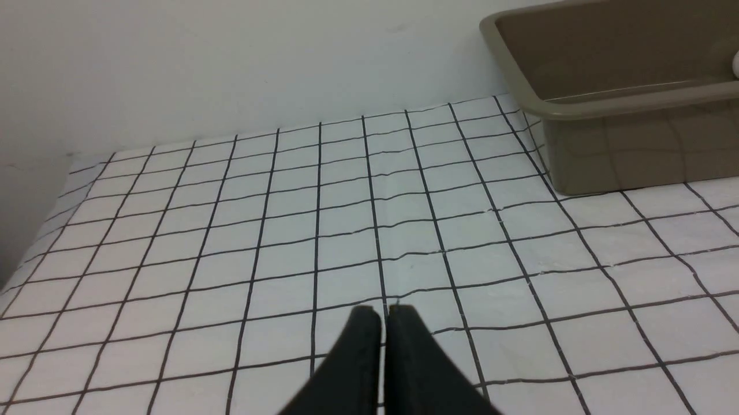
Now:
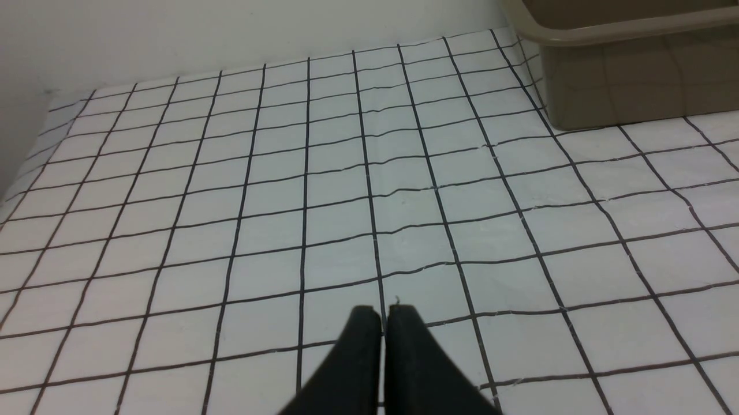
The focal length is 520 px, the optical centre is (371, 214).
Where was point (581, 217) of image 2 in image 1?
[586, 283]
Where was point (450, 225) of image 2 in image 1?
[458, 289]
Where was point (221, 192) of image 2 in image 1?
[234, 255]
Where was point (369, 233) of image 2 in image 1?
[379, 297]
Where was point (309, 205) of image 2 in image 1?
[320, 268]
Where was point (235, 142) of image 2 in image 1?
[248, 205]
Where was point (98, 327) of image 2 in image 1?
[111, 392]
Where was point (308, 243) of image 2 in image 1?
[319, 307]
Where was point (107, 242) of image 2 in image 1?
[122, 305]
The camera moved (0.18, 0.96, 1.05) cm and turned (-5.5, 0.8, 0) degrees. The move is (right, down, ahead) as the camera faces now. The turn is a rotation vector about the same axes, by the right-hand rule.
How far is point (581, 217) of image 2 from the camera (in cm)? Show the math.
Same point in image 1: (586, 283)
Lens distortion: small
With the camera's turn undone = (586, 283) rotated by (5.5, -0.8, 0) degrees = (576, 232)
Parallax in y = 232 − 217 = 15 px
Pixels from centre = 232 − 214 = 18 px
Depth = (focal length × move down − pixels from centre × move ahead) / parallax = (520 × 0.96 − 18 × 1.05) / 15 = (499.2 − 18.9) / 15 = 480.3 / 15 = 32.0 cm
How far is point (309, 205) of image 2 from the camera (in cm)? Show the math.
Same point in image 1: (320, 268)
Lens distortion: small
With the camera's turn undone = (320, 268) rotated by (5.5, -0.8, 0) degrees = (313, 218)
Parallax in y = 218 − 205 = 13 px
Pixels from centre = 218 − 214 = 4 px
Depth = (focal length × move down − pixels from centre × move ahead) / parallax = (520 × 0.96 − 4 × 1.05) / 13 = (499.2 − 4.2) / 13 = 495 / 13 = 38.1 cm
